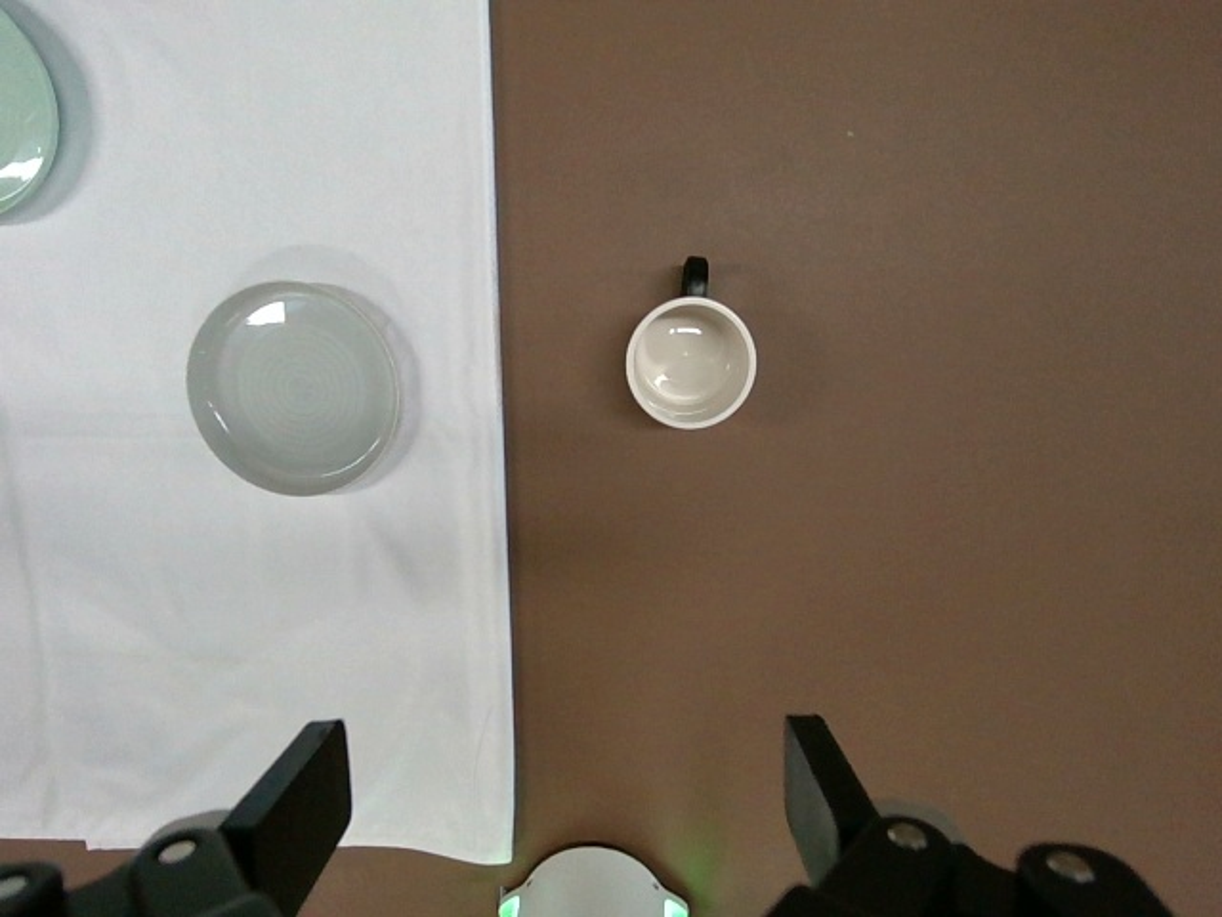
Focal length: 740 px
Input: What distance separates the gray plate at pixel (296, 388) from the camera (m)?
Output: 0.642 metres
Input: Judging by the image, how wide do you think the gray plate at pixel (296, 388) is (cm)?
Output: 18.7 centimetres
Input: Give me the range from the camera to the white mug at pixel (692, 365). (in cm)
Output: 62.2 centimetres
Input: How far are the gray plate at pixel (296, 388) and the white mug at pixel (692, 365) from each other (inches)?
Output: 13.5 inches
